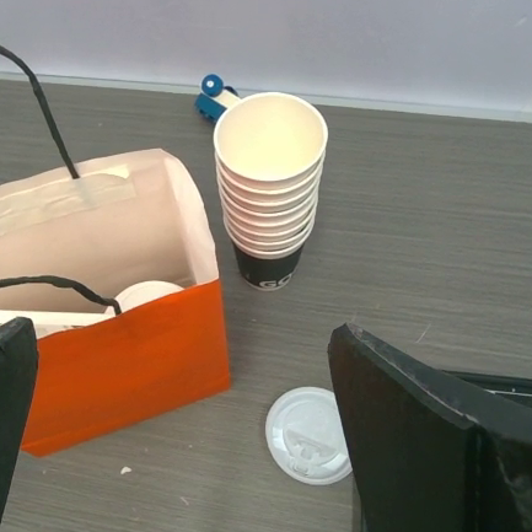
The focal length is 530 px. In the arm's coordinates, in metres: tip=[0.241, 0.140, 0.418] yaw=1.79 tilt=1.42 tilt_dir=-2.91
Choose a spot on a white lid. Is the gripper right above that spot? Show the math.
White lid: pixel (301, 426)
Where the gripper would land: (240, 512)
Gap right in the image ≈ 0.065 m
Gap up in the image ≈ 0.074 m
Image right, in the arm's axes = (cos(yaw), sin(yaw)) = (cos(1.79), sin(1.79)) = (-0.217, 0.976)
Image up, in the arm's axes = (-sin(yaw), cos(yaw)) = (-0.976, -0.217)
Move = gap right × image right + gap up × image up = 0.065 × (-0.217, 0.976) + 0.074 × (-0.976, -0.217) = (-0.086, 0.047) m
Target = tip + move = (0.241, 0.140) + (-0.086, 0.047) = (0.155, 0.187) m
Length of the move = √((-0.086)² + 0.047²) = 0.098 m
Lined up (within 0.02 m)? 0.098 ≥ 0.02, so no
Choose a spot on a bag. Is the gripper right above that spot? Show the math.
Bag: pixel (100, 224)
Where the gripper would land: (240, 512)
Gap right in the image ≈ -0.093 m
Gap up in the image ≈ 0.189 m
Image right, in the arm's axes = (cos(yaw), sin(yaw)) = (cos(1.79), sin(1.79)) = (-0.217, 0.976)
Image up, in the arm's axes = (-sin(yaw), cos(yaw)) = (-0.976, -0.217)
Move = gap right × image right + gap up × image up = -0.093 × (-0.217, 0.976) + 0.189 × (-0.976, -0.217) = (-0.164, -0.132) m
Target = tip + move = (0.241, 0.140) + (-0.164, -0.132) = (0.077, 0.008) m
Length of the move = √((-0.164)² + (-0.132)²) = 0.211 m
Lined up (within 0.02 m)? 0.211 ≥ 0.02, so no
